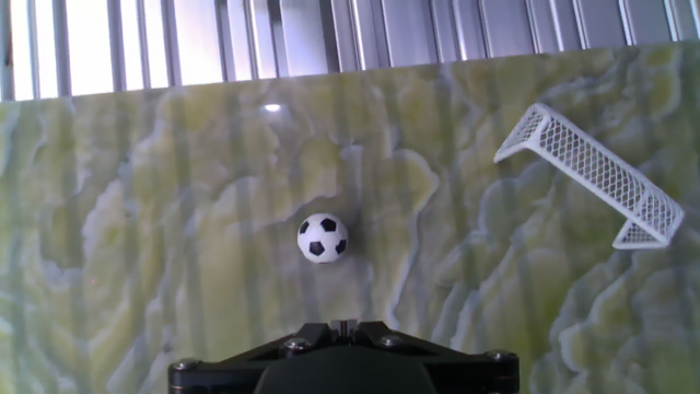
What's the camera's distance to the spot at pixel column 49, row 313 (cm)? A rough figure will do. 34
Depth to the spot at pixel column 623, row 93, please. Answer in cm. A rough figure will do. 39
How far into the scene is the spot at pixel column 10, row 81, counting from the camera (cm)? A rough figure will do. 36
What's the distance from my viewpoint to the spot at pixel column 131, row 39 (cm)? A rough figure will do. 37
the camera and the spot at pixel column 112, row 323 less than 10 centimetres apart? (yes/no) no
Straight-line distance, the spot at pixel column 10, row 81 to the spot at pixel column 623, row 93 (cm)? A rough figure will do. 47
